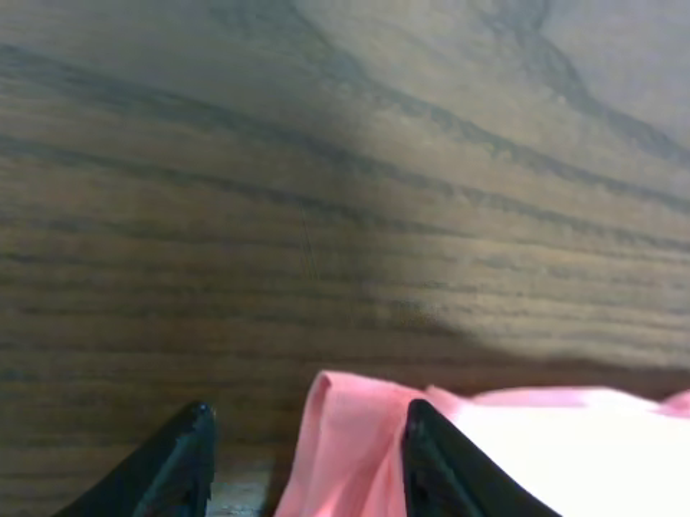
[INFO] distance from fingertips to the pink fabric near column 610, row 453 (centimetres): 9
